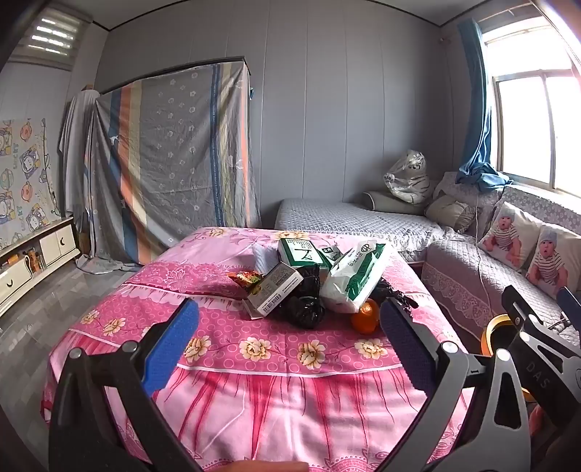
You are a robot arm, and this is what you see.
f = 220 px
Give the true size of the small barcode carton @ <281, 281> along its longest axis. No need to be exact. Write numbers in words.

one hundred nine millimetres

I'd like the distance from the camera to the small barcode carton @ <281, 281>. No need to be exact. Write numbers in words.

three hundred seventy-six millimetres

